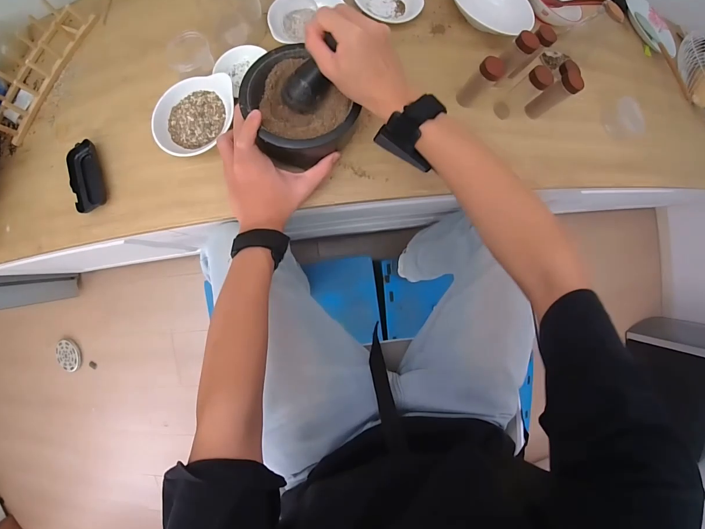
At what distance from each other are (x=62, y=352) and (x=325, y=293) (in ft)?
3.769

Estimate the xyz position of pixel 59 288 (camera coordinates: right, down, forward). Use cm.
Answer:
(-116.1, 9.6, 107.6)

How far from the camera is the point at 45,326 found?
109.3cm

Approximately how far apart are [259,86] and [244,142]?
3.49 inches

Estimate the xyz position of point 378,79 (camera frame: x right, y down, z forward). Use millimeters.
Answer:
(27, -170, 299)

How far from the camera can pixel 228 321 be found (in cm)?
30.2

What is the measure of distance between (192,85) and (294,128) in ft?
0.536

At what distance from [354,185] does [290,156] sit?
99 millimetres

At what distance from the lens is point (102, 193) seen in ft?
1.338

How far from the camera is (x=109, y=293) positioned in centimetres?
111.9

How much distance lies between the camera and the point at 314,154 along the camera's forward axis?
0.396 meters

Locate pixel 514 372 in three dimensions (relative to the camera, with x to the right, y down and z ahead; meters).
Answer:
(0.257, 0.167, 0.504)

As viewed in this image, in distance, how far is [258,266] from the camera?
0.359 m

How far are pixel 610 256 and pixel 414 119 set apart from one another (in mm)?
1468

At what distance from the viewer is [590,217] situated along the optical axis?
45.25 inches

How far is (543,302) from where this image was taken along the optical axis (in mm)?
284

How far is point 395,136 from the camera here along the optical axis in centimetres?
34.9

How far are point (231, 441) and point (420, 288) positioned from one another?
2.721 ft
